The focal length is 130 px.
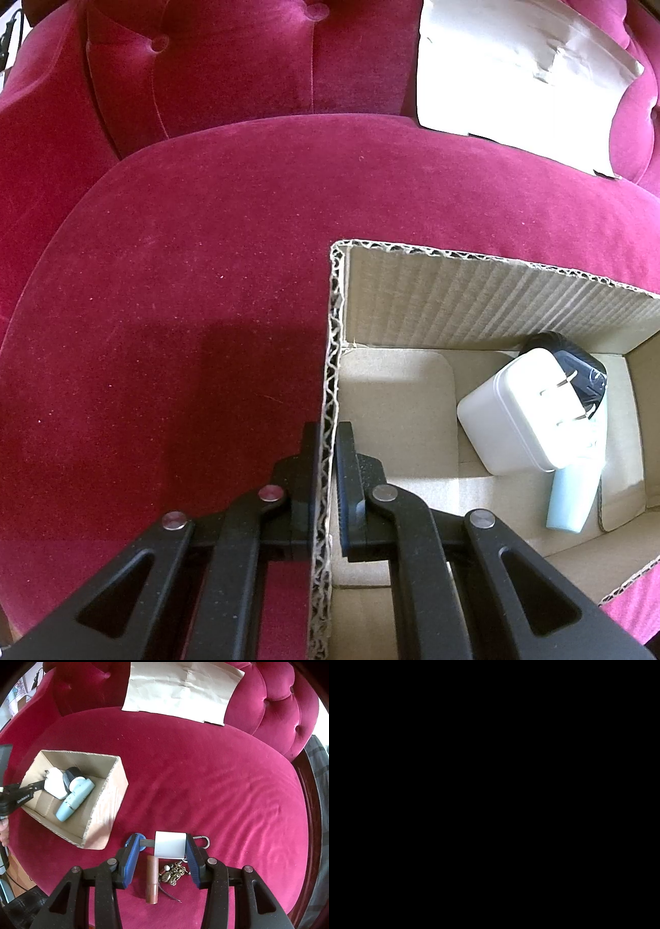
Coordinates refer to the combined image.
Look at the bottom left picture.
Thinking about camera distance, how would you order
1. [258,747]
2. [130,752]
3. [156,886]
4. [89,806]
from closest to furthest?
1. [156,886]
2. [89,806]
3. [130,752]
4. [258,747]

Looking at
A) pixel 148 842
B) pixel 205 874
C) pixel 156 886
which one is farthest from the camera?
pixel 156 886

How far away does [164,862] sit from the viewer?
16.8 cm

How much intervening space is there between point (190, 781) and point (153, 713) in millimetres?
232

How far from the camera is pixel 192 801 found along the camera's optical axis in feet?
0.658

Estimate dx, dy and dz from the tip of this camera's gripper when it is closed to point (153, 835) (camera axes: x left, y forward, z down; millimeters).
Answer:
(14, 51, 11)

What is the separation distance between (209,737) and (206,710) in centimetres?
11.8

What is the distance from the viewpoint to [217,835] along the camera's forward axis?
18.3 cm

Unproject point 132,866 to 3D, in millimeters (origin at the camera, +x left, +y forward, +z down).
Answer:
(22, 84, 47)

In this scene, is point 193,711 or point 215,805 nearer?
point 215,805

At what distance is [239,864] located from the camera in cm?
16.6

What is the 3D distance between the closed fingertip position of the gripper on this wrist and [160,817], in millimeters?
62

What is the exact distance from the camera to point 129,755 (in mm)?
225

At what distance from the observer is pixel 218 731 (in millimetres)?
271

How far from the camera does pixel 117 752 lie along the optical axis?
22.7cm

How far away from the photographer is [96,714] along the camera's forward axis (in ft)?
0.902

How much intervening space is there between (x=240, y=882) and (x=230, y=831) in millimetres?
138

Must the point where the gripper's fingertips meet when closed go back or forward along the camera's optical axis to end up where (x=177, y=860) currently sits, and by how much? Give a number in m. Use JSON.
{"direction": "forward", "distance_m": 0.040}

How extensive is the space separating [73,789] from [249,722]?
1.565 ft

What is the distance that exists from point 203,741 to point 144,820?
0.698ft

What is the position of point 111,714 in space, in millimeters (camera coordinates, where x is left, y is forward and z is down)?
(147, 274, -258)

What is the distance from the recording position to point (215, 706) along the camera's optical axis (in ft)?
0.863

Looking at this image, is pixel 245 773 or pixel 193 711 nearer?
pixel 245 773

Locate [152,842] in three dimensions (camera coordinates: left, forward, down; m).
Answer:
(0.009, 0.115, 0.036)

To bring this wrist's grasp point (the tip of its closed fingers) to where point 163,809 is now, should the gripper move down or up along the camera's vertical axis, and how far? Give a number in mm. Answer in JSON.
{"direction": "up", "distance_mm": 27}

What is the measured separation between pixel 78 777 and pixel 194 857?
20.3cm

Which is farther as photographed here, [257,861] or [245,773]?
[245,773]
